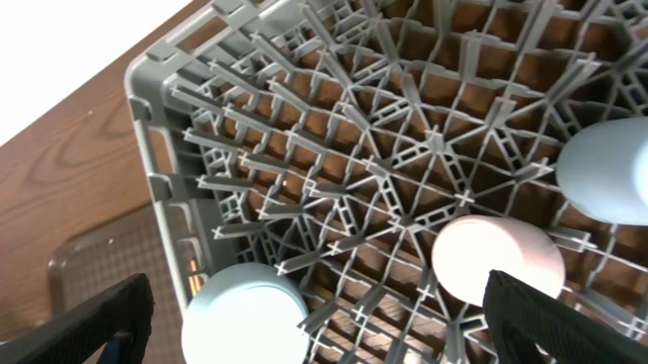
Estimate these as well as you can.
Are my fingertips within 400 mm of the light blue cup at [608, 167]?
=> Yep.
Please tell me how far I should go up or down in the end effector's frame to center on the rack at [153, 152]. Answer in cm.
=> Down: 4.6 cm.
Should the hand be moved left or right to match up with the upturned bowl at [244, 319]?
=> Left.
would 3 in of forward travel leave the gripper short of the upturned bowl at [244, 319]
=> Yep.
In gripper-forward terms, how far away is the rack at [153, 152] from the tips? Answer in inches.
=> 10.0 in.
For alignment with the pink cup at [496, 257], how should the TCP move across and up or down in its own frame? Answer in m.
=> Right: 0.111 m, down: 0.060 m.
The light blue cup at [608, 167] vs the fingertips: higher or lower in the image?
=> Higher.
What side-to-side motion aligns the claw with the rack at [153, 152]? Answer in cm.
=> Left: 17.9 cm.
